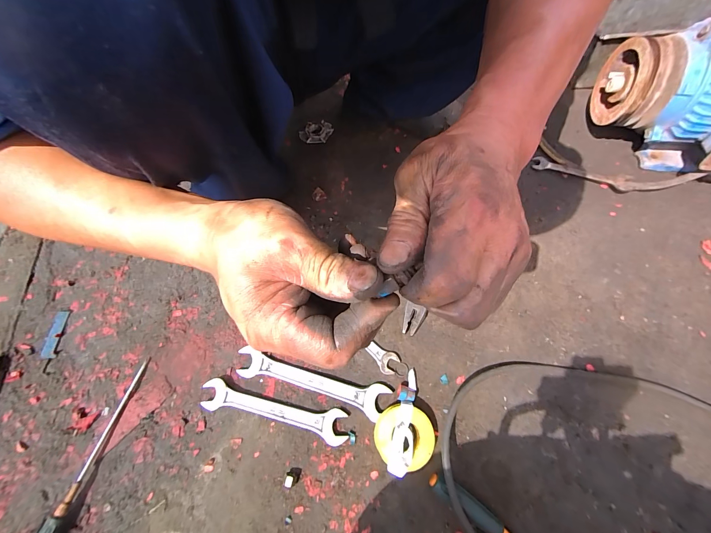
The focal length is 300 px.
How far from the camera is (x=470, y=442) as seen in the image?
387 mm

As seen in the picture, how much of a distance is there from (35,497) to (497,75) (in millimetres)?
665

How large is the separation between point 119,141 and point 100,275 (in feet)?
1.557

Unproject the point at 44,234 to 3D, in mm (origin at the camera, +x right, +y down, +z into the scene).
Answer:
(-229, -23, 223)

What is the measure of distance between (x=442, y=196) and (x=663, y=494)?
0.489m

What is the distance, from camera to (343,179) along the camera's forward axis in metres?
0.543

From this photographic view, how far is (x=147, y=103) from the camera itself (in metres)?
0.122

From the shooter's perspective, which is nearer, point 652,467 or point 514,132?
point 514,132

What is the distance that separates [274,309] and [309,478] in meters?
0.331

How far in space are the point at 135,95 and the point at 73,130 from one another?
31mm

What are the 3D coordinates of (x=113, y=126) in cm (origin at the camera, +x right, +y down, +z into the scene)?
(-9.9, -5.7, 12.4)

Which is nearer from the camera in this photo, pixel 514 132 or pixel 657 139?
pixel 514 132

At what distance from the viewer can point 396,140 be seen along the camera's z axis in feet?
1.938

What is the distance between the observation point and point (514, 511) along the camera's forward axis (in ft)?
1.182

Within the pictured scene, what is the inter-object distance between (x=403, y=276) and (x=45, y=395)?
559 millimetres

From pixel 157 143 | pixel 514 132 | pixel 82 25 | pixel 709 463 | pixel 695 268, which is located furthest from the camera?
pixel 695 268

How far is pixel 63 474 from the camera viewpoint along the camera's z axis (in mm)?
389

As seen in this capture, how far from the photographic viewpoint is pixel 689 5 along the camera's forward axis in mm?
559

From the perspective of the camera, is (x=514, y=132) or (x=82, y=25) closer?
(x=82, y=25)

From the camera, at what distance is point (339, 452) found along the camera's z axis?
38.6cm

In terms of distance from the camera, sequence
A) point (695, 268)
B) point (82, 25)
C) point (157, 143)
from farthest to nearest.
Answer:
point (695, 268) → point (157, 143) → point (82, 25)

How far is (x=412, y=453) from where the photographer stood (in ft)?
1.197

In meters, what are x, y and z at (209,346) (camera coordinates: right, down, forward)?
(-0.212, 0.116, 0.440)
